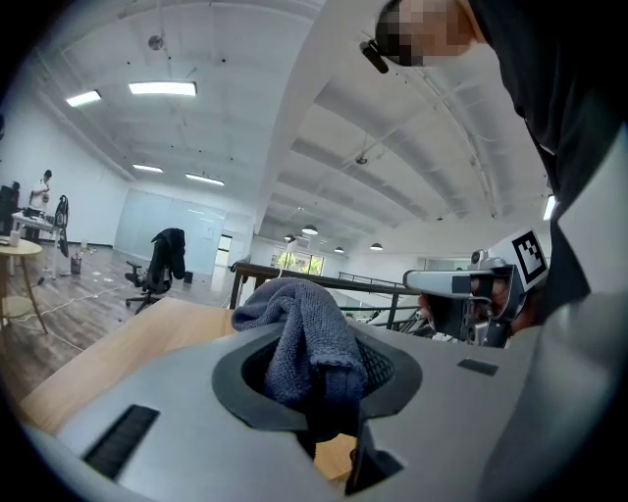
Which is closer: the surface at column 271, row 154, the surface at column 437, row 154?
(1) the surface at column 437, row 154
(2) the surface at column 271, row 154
2
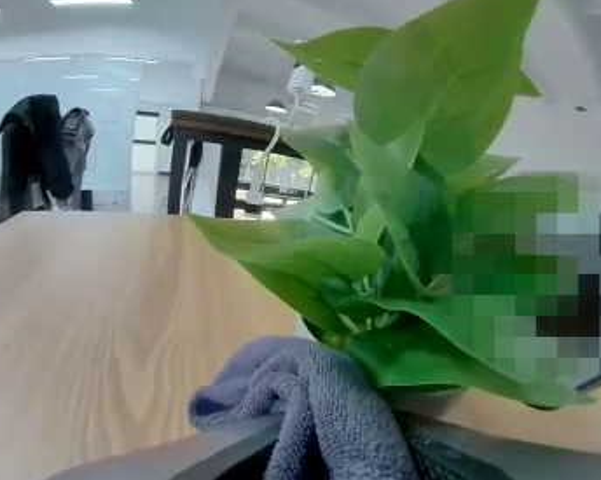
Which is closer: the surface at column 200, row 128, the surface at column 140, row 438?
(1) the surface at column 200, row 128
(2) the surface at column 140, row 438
2
